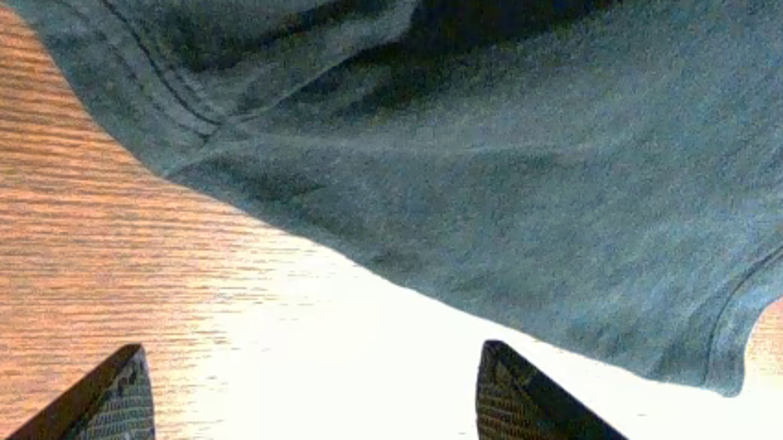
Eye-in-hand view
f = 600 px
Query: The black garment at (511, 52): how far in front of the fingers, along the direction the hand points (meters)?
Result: 0.067 m
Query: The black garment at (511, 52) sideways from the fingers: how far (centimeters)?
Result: Right 4.6 cm
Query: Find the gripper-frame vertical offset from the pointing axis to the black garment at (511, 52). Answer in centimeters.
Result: Up 3.4 cm
